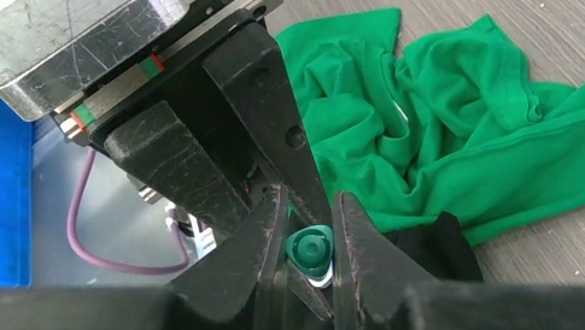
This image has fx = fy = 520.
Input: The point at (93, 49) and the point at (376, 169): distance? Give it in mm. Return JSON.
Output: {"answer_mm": 354}
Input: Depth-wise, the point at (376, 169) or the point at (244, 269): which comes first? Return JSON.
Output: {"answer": "point at (244, 269)"}
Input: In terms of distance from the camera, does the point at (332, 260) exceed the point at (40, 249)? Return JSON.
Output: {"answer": false}
